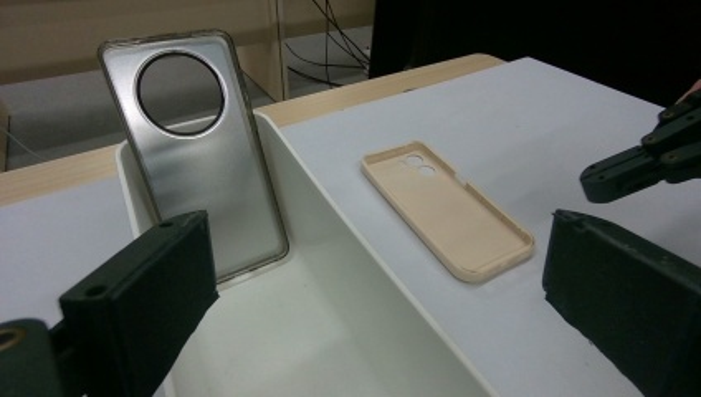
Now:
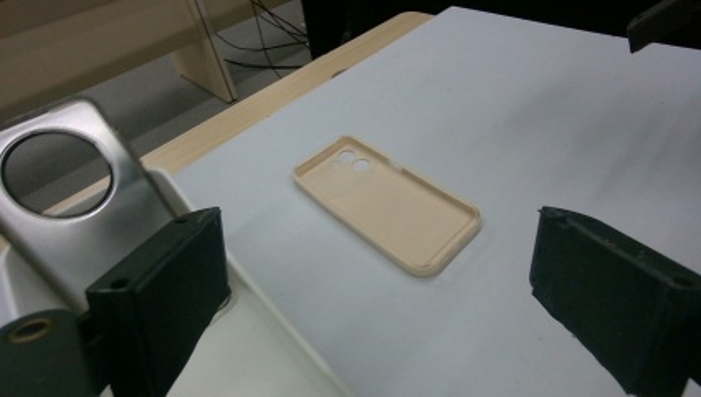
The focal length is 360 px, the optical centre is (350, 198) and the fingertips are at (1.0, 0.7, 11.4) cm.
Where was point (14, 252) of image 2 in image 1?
[126, 150]
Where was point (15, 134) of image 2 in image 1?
[159, 49]
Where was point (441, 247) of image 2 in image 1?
[490, 260]
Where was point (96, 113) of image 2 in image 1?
[225, 52]
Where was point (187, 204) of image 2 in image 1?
[287, 146]
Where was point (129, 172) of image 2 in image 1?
[236, 109]
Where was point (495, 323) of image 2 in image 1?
[533, 340]
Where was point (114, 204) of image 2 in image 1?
[216, 134]
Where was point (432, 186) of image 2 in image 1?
[492, 205]
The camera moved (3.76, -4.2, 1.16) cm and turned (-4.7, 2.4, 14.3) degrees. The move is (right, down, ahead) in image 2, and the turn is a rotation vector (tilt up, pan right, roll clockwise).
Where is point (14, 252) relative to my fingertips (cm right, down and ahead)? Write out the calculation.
Same point in image 1: (126, 150)
Lens distortion: small
With the camera's turn undone = (126, 150) rotated by (4.7, -2.4, -14.3) degrees = (94, 179)
Shift in x = 94 - 14 = 80 px
Pixels from centre = 94 - 350 = -256 px
Depth = (focal length · move right - pixels from centre · move ahead) / shift = (360 · 3.76 - (-256) · 1.16) / 80 = (1353.6 - (-296.96)) / 80 = 1650.56 / 80 = 20.6 cm
Right of the camera ≈ -19.4 cm
Down from the camera ≈ 3.1 cm
From the fingertips = (right, down, depth) - fingertips = (-19.4, 3.1, 20.6) - (1.0, 0.7, 11.4) = (-20.4, 2.4, 9.2) cm
If I closed now, would that point be between the fingertips? no
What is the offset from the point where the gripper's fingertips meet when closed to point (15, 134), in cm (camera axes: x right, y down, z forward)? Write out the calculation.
Same point in image 1: (159, 49)
Lens distortion: small
With the camera's turn undone = (159, 49) rotated by (4.7, -2.4, -14.3) degrees = (96, 67)
Shift in x = 96 - 15 = 81 px
Pixels from centre = 96 - 350 = -254 px
Depth = (focal length · move right - pixels from centre · move ahead) / shift = (360 · 3.76 - (-254) · 1.16) / 81 = (1353.6 - (-294.64)) / 81 = 1648.24 / 81 = 20.3 cm
Right of the camera ≈ -19.1 cm
Down from the camera ≈ -3.6 cm
From the fingertips = (right, down, depth) - fingertips = (-19.1, -3.6, 20.3) - (1.0, 0.7, 11.4) = (-20.1, -4.3, 8.9) cm
If I closed now, would that point be between the fingertips? no
